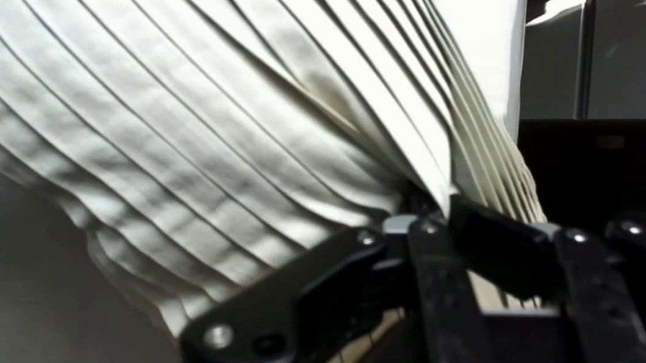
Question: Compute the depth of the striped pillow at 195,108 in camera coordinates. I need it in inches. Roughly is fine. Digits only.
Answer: 5

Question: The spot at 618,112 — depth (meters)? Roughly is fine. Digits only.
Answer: 1.27

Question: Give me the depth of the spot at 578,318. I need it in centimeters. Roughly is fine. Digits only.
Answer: 8

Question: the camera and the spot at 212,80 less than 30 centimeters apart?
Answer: Yep

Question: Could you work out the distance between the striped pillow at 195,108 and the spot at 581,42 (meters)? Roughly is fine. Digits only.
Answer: 1.54

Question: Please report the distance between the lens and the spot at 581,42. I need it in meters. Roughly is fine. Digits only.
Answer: 1.36

